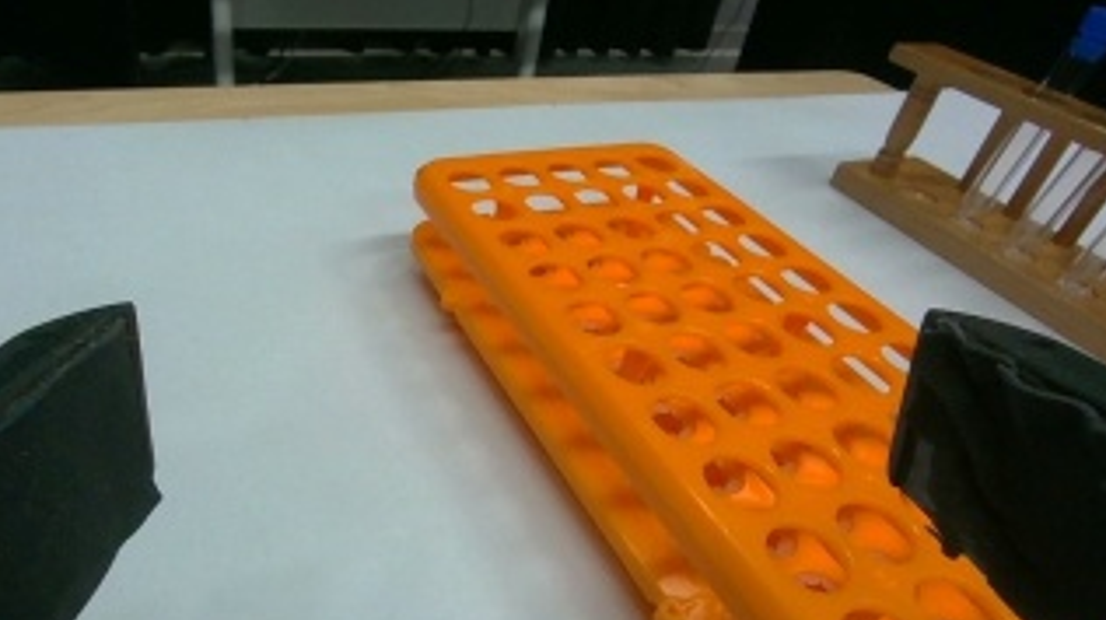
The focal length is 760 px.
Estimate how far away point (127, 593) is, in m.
0.194
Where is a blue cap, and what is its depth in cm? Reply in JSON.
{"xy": [1104, 22], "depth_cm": 33.5}
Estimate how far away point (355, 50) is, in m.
2.256
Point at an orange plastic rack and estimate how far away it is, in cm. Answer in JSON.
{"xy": [691, 355], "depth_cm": 23.4}
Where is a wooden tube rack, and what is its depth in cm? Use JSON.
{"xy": [894, 183], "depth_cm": 43.2}
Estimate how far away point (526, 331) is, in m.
0.233
